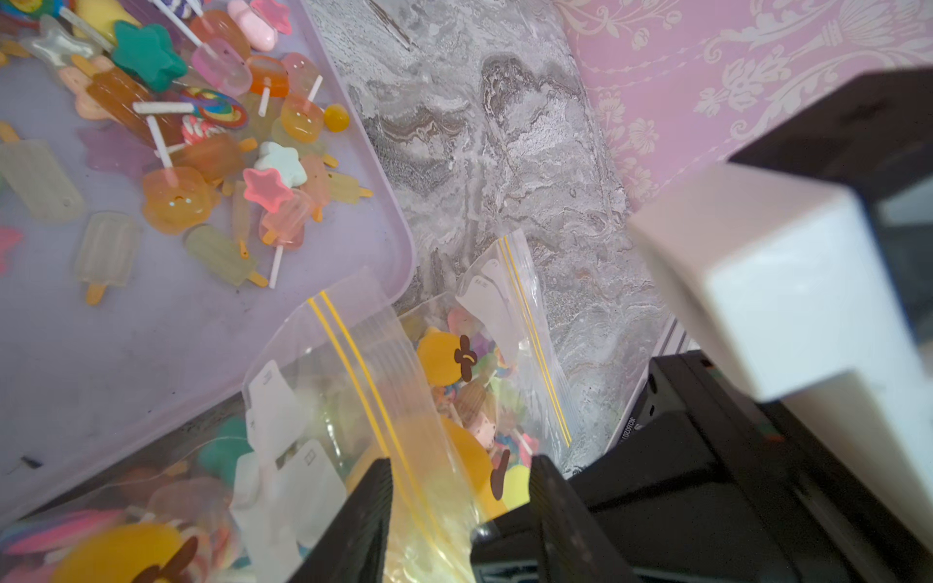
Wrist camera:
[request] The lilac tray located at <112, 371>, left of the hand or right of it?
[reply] Left.
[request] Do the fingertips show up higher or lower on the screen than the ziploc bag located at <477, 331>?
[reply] Lower.
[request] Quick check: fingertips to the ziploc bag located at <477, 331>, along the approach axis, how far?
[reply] Around 10.2 cm.
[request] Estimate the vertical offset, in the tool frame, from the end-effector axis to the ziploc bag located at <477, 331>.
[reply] 2.3 cm down.
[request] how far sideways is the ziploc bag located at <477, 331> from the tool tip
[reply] 0.9 cm to the right.
